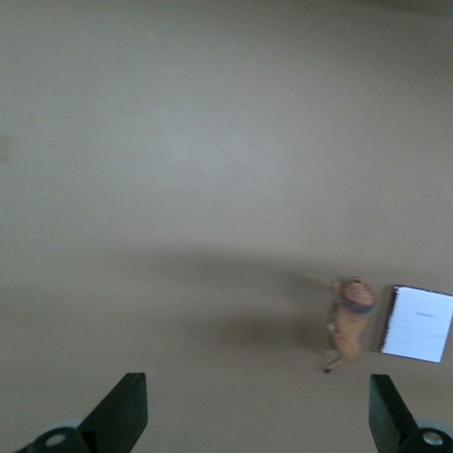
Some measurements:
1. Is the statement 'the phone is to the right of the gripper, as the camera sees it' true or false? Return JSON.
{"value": "true"}
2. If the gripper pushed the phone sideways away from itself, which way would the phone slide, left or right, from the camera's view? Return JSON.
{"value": "right"}
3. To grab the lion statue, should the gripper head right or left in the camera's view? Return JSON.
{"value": "right"}
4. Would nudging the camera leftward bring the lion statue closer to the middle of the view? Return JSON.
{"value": "no"}
